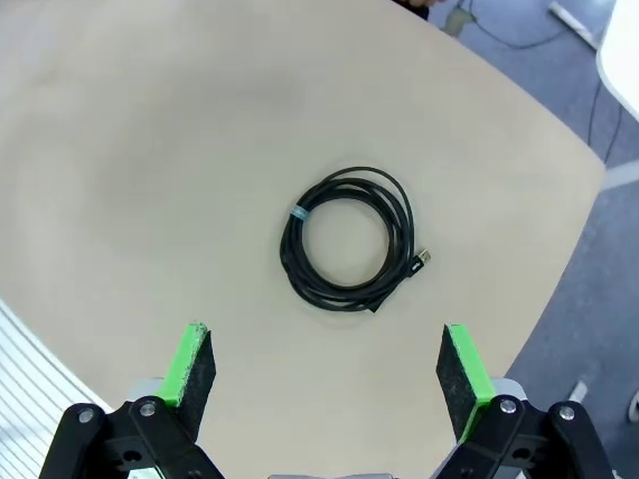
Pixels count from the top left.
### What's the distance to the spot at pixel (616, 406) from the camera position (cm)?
129.7

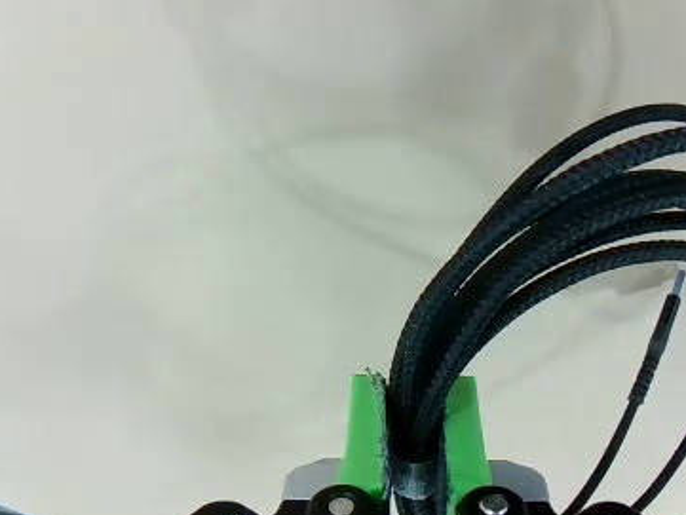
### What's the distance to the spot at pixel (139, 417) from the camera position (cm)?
31.3

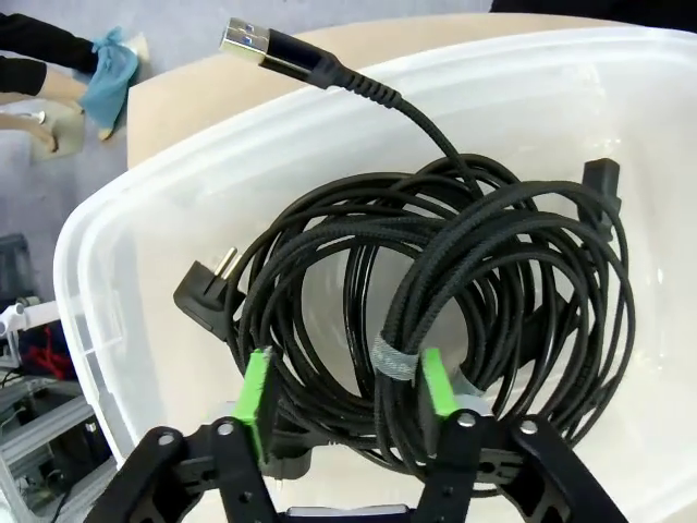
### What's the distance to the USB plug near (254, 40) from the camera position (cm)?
8.7

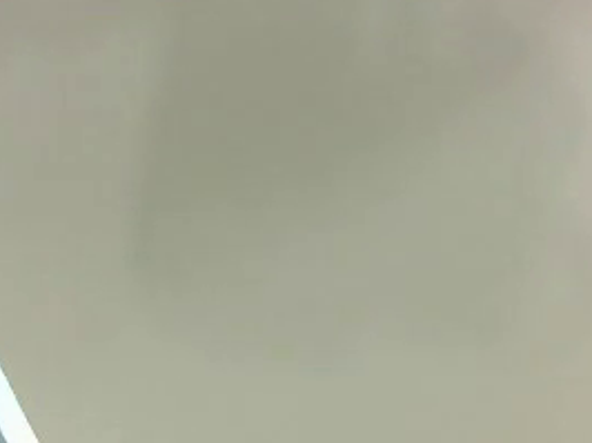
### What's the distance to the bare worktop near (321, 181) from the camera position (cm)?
42.4

